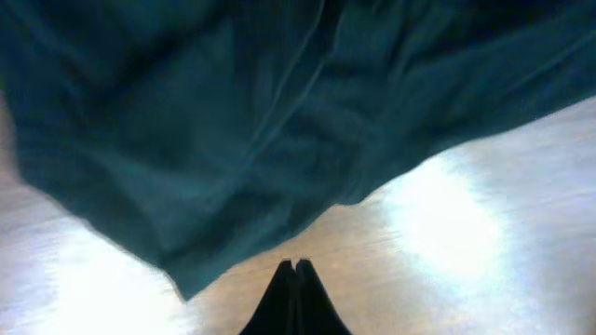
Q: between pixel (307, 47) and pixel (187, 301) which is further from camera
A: Pixel (187, 301), by depth.
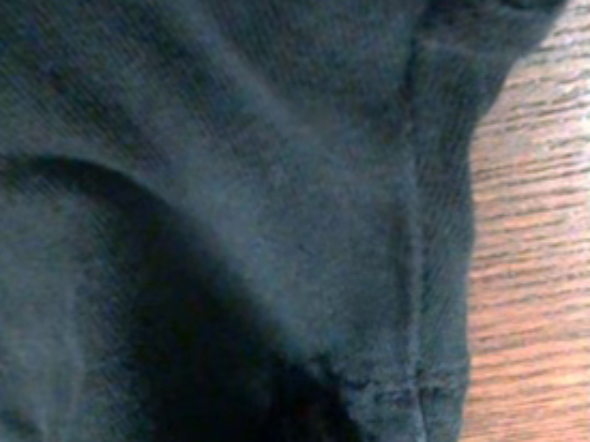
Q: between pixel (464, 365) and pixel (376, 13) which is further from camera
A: Pixel (464, 365), by depth.
